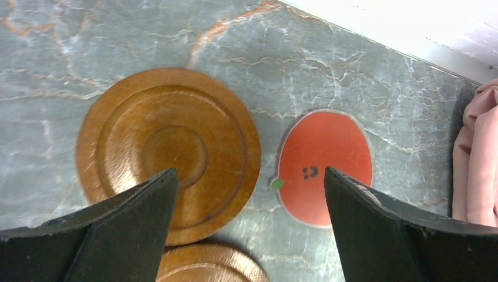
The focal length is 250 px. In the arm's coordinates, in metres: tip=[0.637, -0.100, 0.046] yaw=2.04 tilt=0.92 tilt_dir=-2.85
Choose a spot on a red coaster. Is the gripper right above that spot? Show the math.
Red coaster: pixel (326, 142)
Where the gripper would land: (243, 170)
Error right in the picture ≈ 0.065 m
Error up in the picture ≈ 0.019 m
Picture right, in the arm's axes = (cos(yaw), sin(yaw)) = (cos(2.04), sin(2.04)) = (-0.452, 0.892)
Picture up, in the arm's axes = (-sin(yaw), cos(yaw)) = (-0.892, -0.452)
Move = error right × picture right + error up × picture up = 0.065 × (-0.452, 0.892) + 0.019 × (-0.892, -0.452) = (-0.046, 0.049) m
Target = tip + move = (0.637, -0.100) + (-0.046, 0.049) = (0.591, -0.051) m
Length of the move = √((-0.046)² + 0.049²) = 0.067 m
Lined up (within 0.02 m)? 0.067 ≥ 0.02, so no
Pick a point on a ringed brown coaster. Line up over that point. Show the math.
Ringed brown coaster: pixel (168, 120)
Where the gripper would land: (243, 170)
Error right in the picture ≈ -0.047 m
Error up in the picture ≈ 0.033 m
Picture right, in the arm's axes = (cos(yaw), sin(yaw)) = (cos(2.04), sin(2.04)) = (-0.452, 0.892)
Picture up, in the arm's axes = (-sin(yaw), cos(yaw)) = (-0.892, -0.452)
Move = error right × picture right + error up × picture up = -0.047 × (-0.452, 0.892) + 0.033 × (-0.892, -0.452) = (-0.008, -0.057) m
Target = tip + move = (0.637, -0.100) + (-0.008, -0.057) = (0.629, -0.157) m
Length of the move = √((-0.008)² + (-0.057)²) = 0.058 m
Lined up to begin with (within 0.02 m)? 0.058 ≥ 0.02, so no
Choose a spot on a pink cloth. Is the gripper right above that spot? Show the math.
Pink cloth: pixel (476, 143)
Where the gripper would land: (243, 170)
Error right in the picture ≈ 0.171 m
Error up in the picture ≈ 0.016 m
Picture right, in the arm's axes = (cos(yaw), sin(yaw)) = (cos(2.04), sin(2.04)) = (-0.452, 0.892)
Picture up, in the arm's axes = (-sin(yaw), cos(yaw)) = (-0.892, -0.452)
Move = error right × picture right + error up × picture up = 0.171 × (-0.452, 0.892) + 0.016 × (-0.892, -0.452) = (-0.092, 0.145) m
Target = tip + move = (0.637, -0.100) + (-0.092, 0.145) = (0.545, 0.045) m
Length of the move = √((-0.092)² + 0.145²) = 0.172 m
Lined up (within 0.02 m)? 0.172 ≥ 0.02, so no
